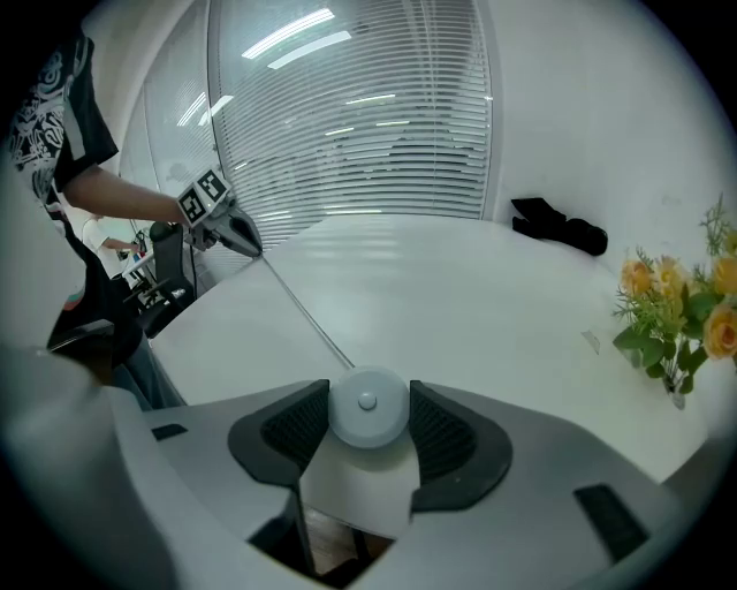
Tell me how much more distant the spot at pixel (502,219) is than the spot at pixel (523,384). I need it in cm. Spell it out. Thirty-two centimetres
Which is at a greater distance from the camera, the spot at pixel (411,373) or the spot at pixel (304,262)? The spot at pixel (304,262)
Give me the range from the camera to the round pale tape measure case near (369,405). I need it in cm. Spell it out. Ten centimetres
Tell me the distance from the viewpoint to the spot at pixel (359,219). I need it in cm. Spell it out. Fifty-one centimetres
